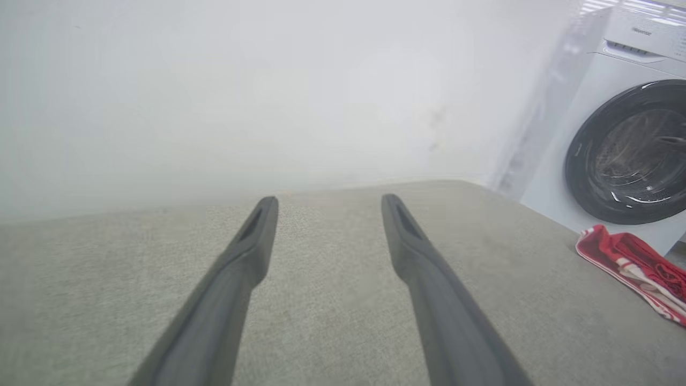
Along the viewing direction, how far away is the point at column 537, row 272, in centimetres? 28.7 centimetres
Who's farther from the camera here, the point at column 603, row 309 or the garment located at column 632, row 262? the garment located at column 632, row 262
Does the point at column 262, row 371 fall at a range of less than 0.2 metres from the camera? yep
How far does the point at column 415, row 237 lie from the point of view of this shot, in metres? 0.083 metres
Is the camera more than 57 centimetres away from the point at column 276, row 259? nope
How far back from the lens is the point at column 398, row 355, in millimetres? 179 millimetres
